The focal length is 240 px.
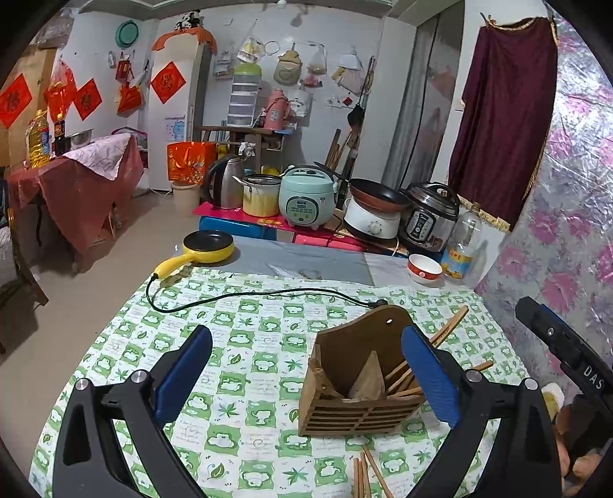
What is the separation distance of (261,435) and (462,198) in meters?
1.10

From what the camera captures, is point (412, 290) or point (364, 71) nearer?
point (412, 290)

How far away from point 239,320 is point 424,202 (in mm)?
789

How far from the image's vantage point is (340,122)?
6.564 feet

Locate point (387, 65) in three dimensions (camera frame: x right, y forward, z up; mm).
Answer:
(719, 1485, 1758)

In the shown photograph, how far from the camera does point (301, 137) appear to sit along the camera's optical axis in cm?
211.2

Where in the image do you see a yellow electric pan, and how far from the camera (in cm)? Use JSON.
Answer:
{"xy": [207, 247], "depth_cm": 60.3}

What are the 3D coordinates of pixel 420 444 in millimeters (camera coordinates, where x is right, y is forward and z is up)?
(172, 248, -281)

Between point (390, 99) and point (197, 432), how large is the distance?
241.0 cm

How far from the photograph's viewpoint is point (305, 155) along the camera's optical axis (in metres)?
2.22

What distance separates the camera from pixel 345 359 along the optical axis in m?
0.26

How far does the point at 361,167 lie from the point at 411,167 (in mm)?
506

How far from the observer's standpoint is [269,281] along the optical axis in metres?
0.57

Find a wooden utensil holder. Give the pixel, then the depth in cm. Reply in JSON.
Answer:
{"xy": [360, 383], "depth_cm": 25.8}

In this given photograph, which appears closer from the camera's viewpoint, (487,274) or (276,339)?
(276,339)

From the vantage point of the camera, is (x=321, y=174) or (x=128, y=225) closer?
(x=321, y=174)

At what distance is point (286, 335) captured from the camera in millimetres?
425

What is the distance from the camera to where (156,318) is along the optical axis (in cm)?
38.8

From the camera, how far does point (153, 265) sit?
4.055 ft
